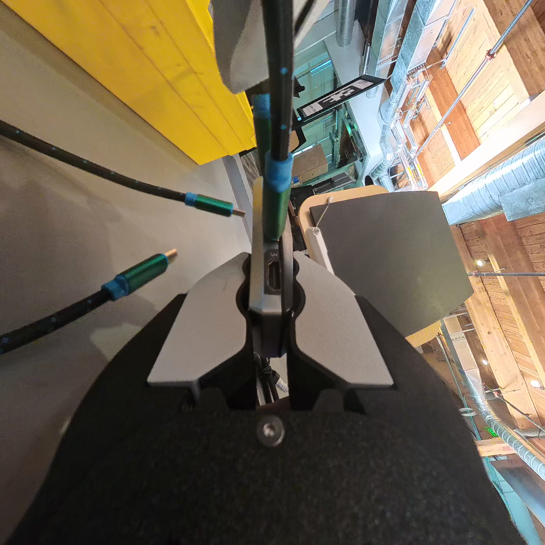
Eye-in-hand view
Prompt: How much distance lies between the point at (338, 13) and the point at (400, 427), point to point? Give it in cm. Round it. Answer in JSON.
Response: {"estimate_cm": 733}

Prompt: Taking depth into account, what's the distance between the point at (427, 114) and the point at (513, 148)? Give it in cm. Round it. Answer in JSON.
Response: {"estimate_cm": 250}

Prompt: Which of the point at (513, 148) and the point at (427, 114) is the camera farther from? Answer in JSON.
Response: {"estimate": "point at (427, 114)"}

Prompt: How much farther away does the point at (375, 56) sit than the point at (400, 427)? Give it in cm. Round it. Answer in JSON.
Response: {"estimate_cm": 393}

